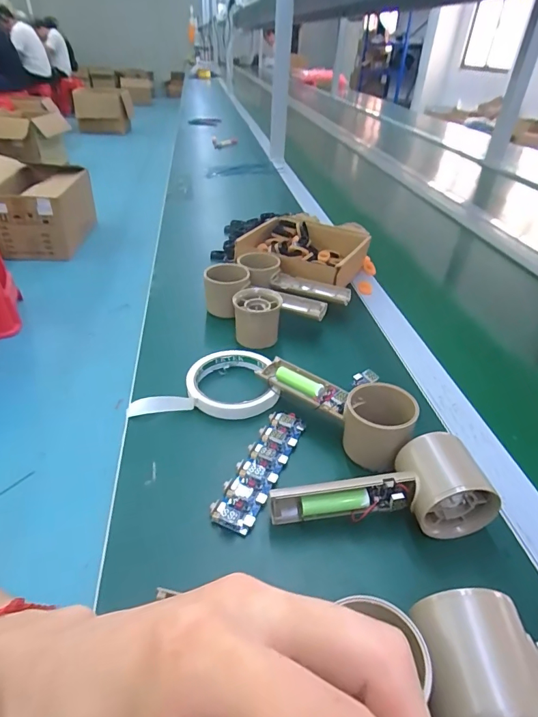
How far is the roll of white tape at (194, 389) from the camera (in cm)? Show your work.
Opposite edges: (132, 402), (276, 402)
Physical span ≈ 14.9 cm
Span in the image = 276 - 132 = 144 px
Focal length ≈ 420 px
Depth = focal length * physical span / span in the image = 420 * 14.9 / 144 = 43.5 cm
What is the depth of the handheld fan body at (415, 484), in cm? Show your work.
Opposite edges: (269, 496), (499, 496)
Physical span ≈ 16.7 cm
Span in the image = 499 - 269 = 230 px
Depth = focal length * physical span / span in the image = 420 * 16.7 / 230 = 30.5 cm
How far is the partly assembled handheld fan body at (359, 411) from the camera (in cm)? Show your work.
Opposite edges: (275, 358), (393, 468)
Physical span ≈ 15.4 cm
Span in the image = sqrt((393 - 275)^2 + (468 - 358)^2) = 161 px
Depth = focal length * physical span / span in the image = 420 * 15.4 / 161 = 40.2 cm
